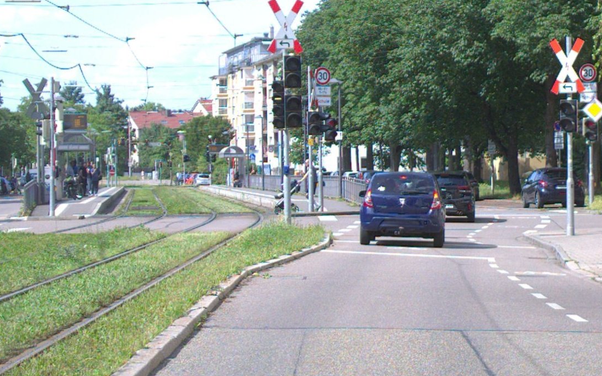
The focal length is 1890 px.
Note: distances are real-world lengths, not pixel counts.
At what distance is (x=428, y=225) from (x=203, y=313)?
19360mm

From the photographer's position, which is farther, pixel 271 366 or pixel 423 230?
pixel 423 230

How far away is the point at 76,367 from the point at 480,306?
811 centimetres

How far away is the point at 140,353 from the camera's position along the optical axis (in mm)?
14346

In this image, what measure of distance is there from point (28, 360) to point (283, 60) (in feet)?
91.7

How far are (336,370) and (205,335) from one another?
3.14 meters

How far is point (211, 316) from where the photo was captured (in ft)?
60.1

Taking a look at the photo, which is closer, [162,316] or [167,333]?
[167,333]

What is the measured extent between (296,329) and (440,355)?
9.26 feet

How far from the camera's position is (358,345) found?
16173 mm

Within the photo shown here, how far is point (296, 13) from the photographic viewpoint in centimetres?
4266

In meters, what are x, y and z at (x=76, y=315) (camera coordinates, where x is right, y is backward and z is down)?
(-2.21, -18.71, 1.25)

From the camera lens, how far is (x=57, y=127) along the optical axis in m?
70.2

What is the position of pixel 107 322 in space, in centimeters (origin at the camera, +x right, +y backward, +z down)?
(-186, -1828, 129)

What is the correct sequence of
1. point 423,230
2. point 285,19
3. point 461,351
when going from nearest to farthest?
point 461,351 < point 423,230 < point 285,19

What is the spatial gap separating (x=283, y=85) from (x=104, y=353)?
27550 millimetres

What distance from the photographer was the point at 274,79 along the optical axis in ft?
141

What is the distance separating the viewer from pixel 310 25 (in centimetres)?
4240

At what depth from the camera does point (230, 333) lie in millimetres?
17330

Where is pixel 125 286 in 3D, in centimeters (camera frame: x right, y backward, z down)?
(-216, -2334, 120)

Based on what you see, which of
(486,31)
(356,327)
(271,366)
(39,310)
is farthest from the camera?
(486,31)

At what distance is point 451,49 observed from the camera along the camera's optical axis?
7575 cm

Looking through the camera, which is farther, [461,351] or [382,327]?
[382,327]
